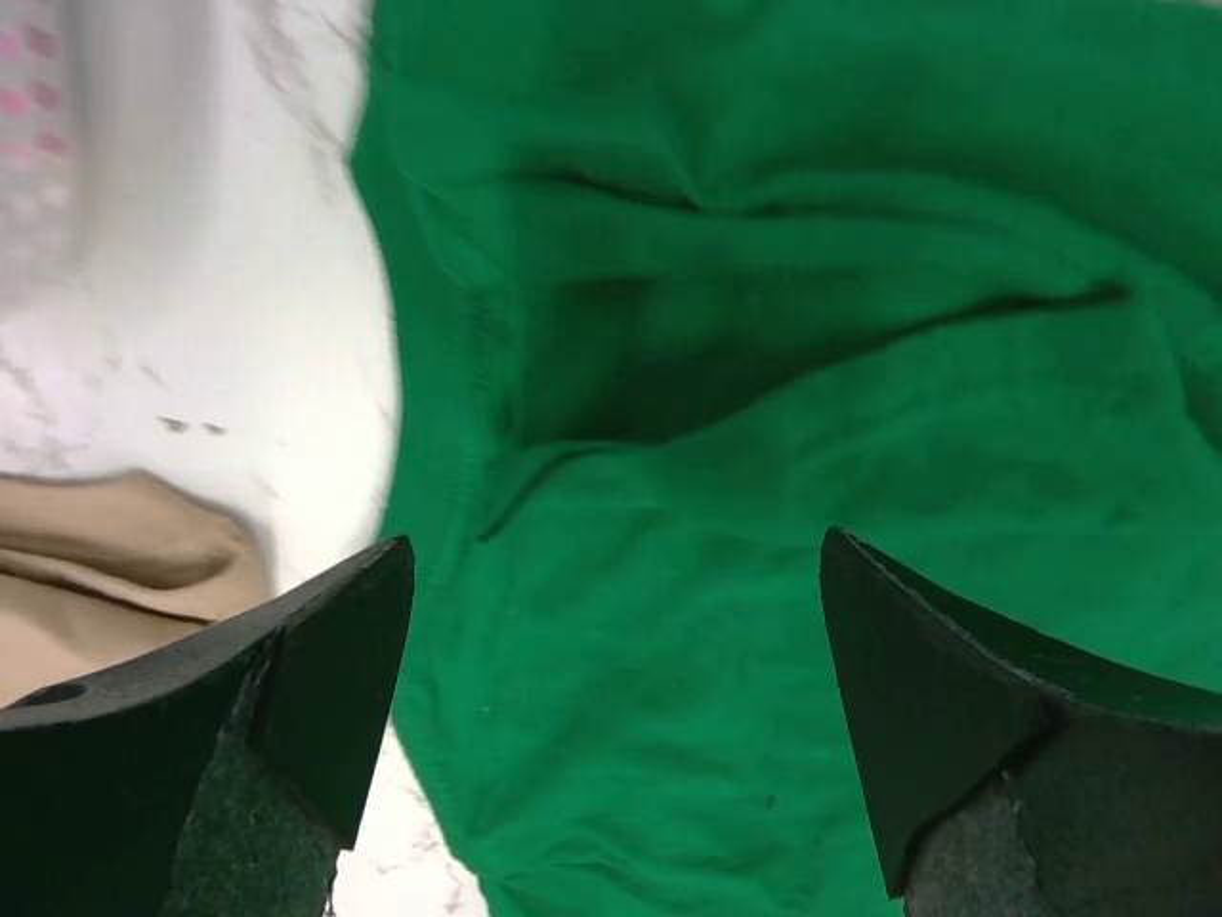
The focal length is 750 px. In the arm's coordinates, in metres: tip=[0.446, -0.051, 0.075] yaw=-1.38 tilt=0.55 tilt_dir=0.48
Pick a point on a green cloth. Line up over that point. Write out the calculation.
Green cloth: pixel (757, 276)
Where the gripper would land: (648, 469)
Error right in the picture ~ 0.025 m
Error up in the picture ~ 0.049 m
Picture right, in the arm's axes = (cos(yaw), sin(yaw)) = (cos(-1.38), sin(-1.38)) = (0.190, -0.982)
Picture up, in the arm's axes = (-sin(yaw), cos(yaw)) = (0.982, 0.190)
Move = error right * picture right + error up * picture up = 0.025 * (0.190, -0.982) + 0.049 * (0.982, 0.190) = (0.053, -0.015) m
Goal = tip + move = (0.446, -0.051) + (0.053, -0.015) = (0.499, -0.066) m
Length of the move = sqrt(0.053**2 + (-0.015)**2) = 0.055 m
Lined up to begin with (within 0.02 m)? 0.055 >= 0.02, so no
